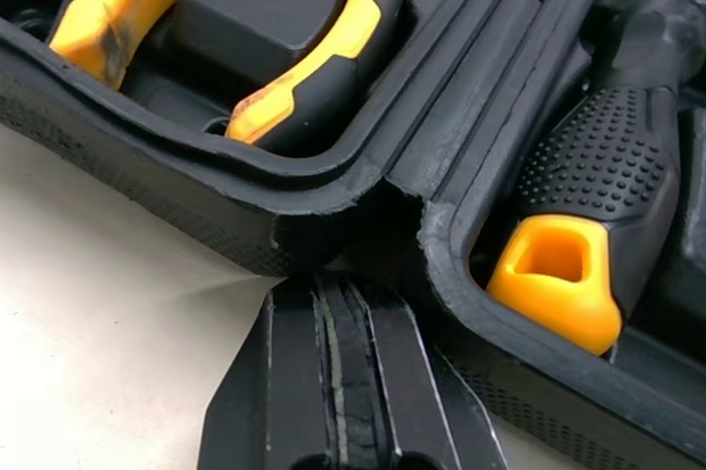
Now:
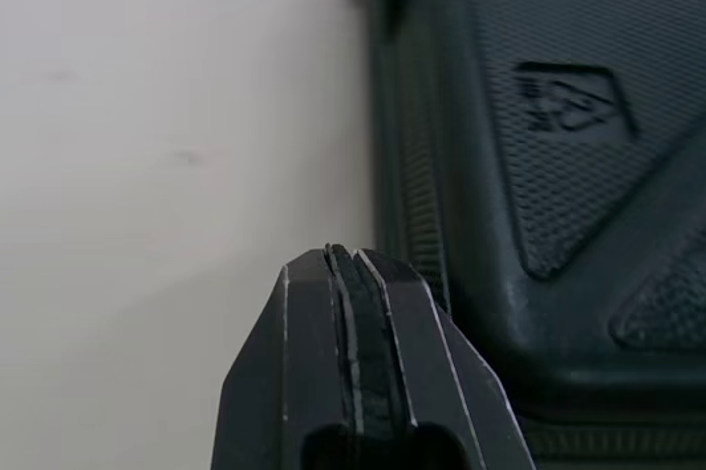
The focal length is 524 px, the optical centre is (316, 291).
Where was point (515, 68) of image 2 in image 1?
out of view
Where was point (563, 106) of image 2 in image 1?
out of view
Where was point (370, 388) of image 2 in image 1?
on the gripper
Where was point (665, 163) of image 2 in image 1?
out of view
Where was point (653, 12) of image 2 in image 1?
out of view
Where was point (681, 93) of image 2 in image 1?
out of view
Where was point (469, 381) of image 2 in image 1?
on the gripper
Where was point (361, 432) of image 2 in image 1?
on the gripper
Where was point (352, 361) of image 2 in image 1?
on the gripper
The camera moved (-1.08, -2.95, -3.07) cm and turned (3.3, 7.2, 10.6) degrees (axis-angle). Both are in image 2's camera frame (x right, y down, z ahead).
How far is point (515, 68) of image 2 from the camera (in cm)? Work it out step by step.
Same point in image 1: out of view, so can't triangulate
Depth ≈ 11.5 cm
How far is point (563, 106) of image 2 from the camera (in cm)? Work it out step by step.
Same point in image 1: out of view, so can't triangulate
Depth ≈ 10.7 cm
